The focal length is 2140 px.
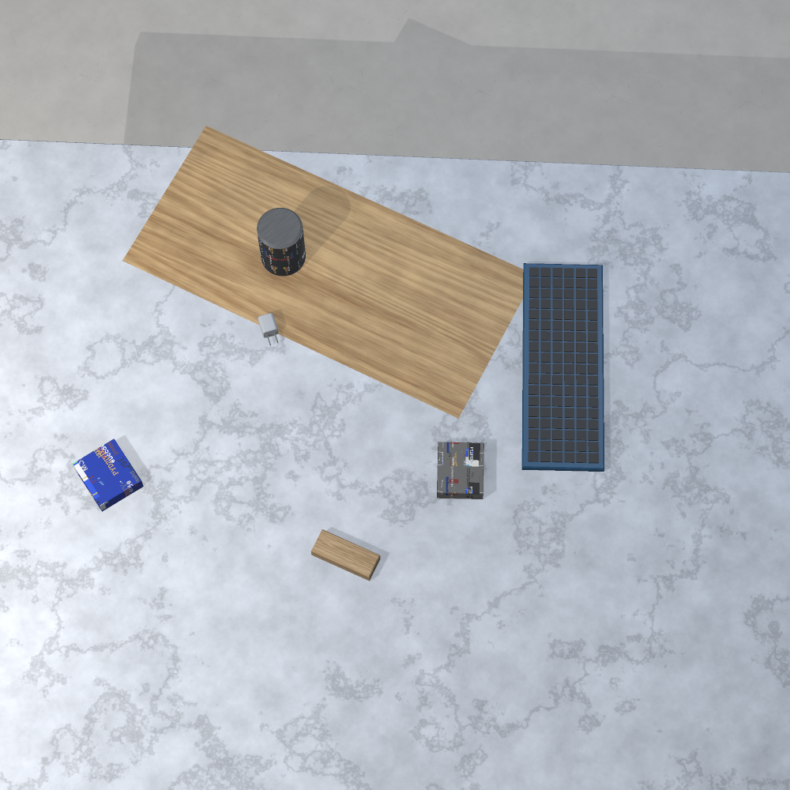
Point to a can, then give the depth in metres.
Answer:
[281,242], 3.420 metres

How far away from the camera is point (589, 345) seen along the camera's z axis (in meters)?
3.449

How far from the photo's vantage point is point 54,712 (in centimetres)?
324.6

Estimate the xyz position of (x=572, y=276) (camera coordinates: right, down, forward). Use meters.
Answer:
(0.290, -0.193, 3.495)

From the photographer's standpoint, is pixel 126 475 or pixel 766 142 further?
pixel 766 142

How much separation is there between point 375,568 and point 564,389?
42.1 centimetres

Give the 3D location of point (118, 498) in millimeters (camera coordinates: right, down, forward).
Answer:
(-434, 163, 3363)

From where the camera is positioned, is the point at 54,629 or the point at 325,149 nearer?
the point at 54,629

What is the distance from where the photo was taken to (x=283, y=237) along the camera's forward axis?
3.423 metres

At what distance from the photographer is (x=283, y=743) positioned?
126.94 inches

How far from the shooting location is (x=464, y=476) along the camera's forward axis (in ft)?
11.008

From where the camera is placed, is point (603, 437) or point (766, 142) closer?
point (603, 437)

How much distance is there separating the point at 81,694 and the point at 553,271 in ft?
3.337

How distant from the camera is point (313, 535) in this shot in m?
3.349

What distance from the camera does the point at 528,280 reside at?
349.7cm

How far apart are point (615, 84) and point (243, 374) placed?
1.306 metres

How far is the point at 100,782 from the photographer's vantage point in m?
3.205

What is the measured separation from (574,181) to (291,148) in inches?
36.05

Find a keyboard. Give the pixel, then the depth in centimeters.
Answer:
(562, 367), 343.8 centimeters
